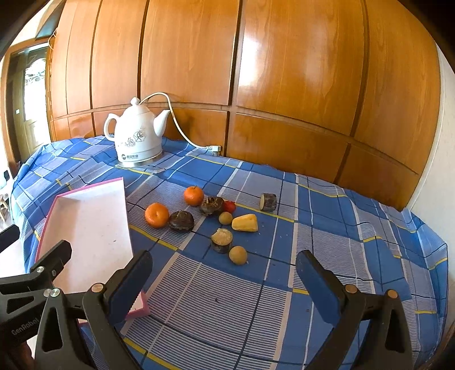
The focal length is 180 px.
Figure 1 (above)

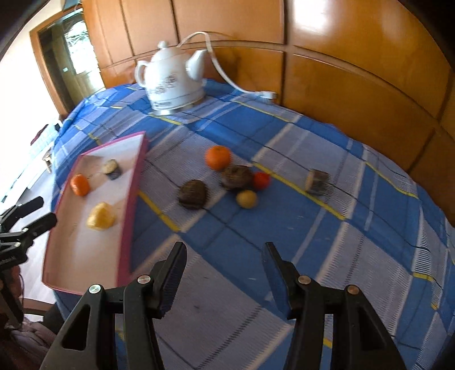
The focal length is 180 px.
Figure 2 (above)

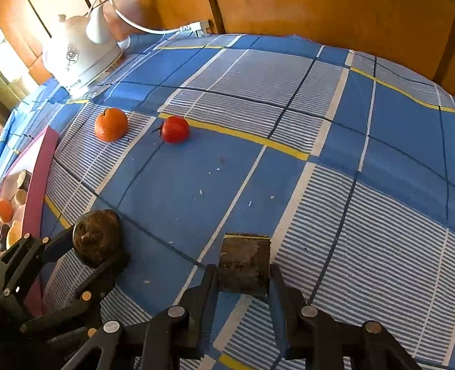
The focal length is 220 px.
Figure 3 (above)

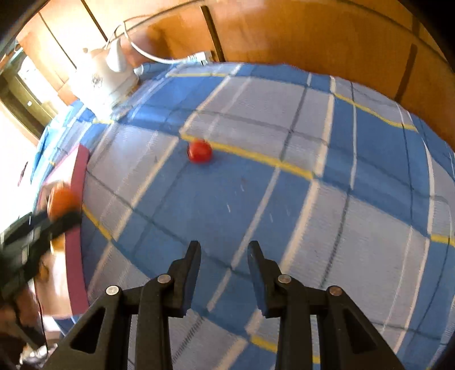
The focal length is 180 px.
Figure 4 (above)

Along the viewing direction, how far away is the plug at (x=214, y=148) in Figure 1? 54.9 centimetres or so.
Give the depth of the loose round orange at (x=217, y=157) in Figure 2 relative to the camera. Estimated at 24.7 centimetres.
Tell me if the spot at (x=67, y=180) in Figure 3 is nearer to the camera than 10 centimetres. No.
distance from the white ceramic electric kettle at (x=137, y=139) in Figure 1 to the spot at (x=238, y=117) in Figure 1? It's about 30.6 centimetres.
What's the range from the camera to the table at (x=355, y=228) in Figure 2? That's 19.6 centimetres.
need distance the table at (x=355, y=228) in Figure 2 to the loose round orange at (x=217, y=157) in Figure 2 ~22.8 centimetres
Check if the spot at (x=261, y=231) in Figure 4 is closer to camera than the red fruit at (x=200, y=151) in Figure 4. Yes.
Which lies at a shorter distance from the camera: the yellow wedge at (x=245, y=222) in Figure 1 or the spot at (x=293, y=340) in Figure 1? The spot at (x=293, y=340) in Figure 1 is closest.
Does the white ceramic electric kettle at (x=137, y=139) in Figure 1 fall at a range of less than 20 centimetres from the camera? No.
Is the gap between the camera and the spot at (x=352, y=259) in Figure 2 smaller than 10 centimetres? No.
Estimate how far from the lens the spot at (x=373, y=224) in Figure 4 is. It's about 12.0 centimetres away.
